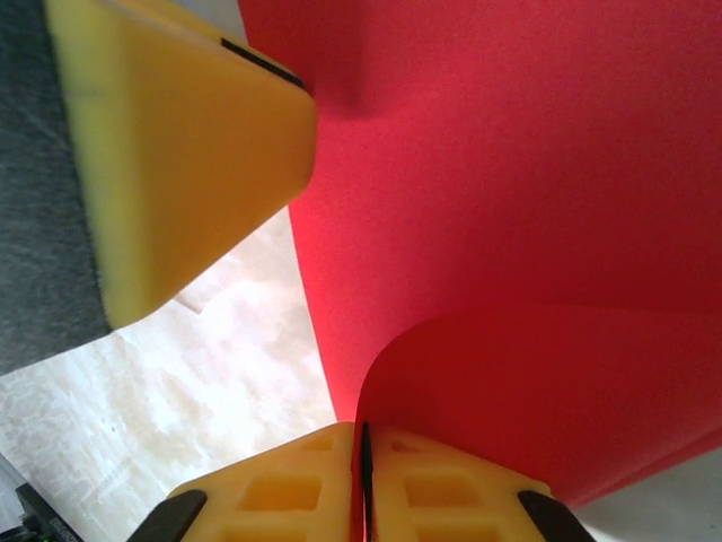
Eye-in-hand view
Check whether the distance from the camera to point (388, 367) exceeds 22 cm. Write 1 for yes and 0 for no.
Answer:
0
what depth is point (320, 201) at
Use cm. Answer in a sentence.
Answer:
Point (320, 201) appears at a camera distance of 9.3 cm.
Depth of point (508, 130) from the viewer? Use cm. Answer in a sentence.
Answer:
Seen from the camera, point (508, 130) lies at a depth of 6.8 cm.
Judging from the image, how far is point (384, 148) from point (508, 130)? Use cm. Answer in a sentence.
Answer:
Point (384, 148) and point (508, 130) sit about 2.3 cm from each other.
